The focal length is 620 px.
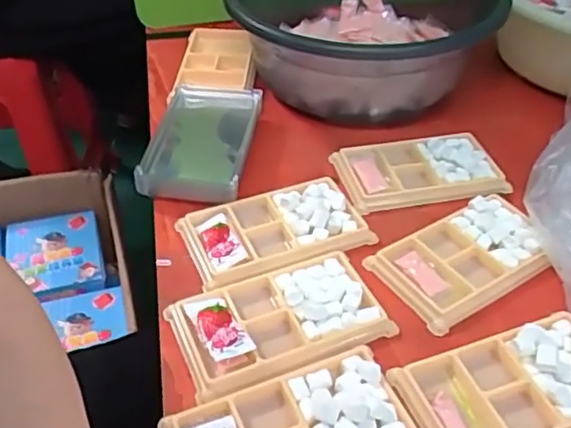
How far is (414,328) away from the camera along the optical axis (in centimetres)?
41.9

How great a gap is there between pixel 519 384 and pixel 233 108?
0.340m

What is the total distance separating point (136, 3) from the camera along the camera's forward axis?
2.318 ft

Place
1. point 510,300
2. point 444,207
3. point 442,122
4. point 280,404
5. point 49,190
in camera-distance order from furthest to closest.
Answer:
point 49,190 → point 442,122 → point 444,207 → point 510,300 → point 280,404

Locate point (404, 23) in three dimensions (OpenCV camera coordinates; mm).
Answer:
(133, -214, 695)

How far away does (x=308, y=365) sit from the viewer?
1.265 feet

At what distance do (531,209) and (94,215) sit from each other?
759 millimetres

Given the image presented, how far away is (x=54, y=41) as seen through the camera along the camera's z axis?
48.66 inches

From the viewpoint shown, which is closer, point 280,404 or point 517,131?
point 280,404

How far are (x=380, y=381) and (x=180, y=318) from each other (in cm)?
13.6

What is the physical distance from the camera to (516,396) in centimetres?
38.2

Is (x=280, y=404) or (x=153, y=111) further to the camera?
(x=153, y=111)

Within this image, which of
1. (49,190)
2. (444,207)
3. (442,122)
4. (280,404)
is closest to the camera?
(280,404)

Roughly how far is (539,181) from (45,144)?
0.894 metres

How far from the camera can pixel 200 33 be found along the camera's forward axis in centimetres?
68.8

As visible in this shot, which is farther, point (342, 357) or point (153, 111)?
point (153, 111)

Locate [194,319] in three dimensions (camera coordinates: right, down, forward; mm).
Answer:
(-61, 70, 411)

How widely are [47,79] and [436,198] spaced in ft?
3.441

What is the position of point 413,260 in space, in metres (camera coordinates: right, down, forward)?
(0.094, 0.034, 0.458)

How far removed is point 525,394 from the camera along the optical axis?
0.379m

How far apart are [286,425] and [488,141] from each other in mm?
337

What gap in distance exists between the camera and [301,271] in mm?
438

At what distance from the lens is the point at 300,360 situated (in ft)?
1.272
